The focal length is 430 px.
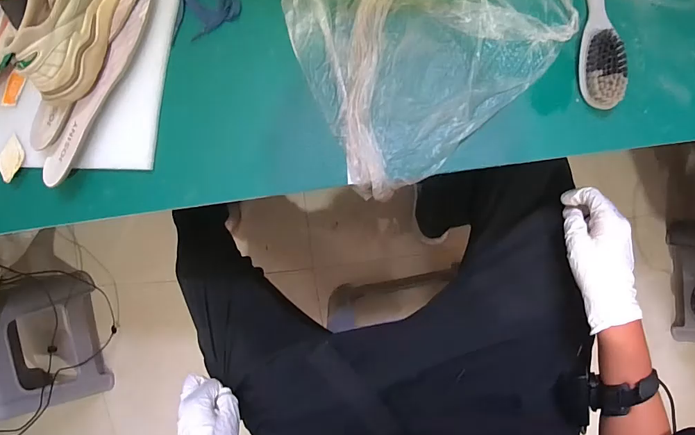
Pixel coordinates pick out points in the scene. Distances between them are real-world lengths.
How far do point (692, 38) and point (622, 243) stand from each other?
0.818 ft

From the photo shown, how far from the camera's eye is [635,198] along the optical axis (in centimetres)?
98.4

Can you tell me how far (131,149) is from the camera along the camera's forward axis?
0.37 meters

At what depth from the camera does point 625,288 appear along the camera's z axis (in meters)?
0.36

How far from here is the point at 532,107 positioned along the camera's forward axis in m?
0.34

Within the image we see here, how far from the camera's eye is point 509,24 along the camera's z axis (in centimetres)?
34.4

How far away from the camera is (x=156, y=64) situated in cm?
37.0

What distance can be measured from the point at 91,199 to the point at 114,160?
5.2 cm

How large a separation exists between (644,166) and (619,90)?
87.0 centimetres

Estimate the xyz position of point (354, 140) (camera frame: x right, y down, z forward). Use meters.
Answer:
(0.006, -0.064, 0.355)

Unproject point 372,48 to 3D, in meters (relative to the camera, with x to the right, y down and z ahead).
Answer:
(0.020, -0.149, 0.357)

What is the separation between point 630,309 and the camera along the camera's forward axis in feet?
1.16

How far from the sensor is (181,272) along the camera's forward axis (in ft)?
2.09

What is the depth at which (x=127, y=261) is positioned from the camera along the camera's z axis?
3.864 ft

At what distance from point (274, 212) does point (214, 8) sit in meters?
0.75

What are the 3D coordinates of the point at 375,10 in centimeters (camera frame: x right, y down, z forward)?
(2.2, -18.8, 35.6)

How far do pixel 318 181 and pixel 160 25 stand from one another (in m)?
0.23

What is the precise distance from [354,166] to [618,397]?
13.74 inches
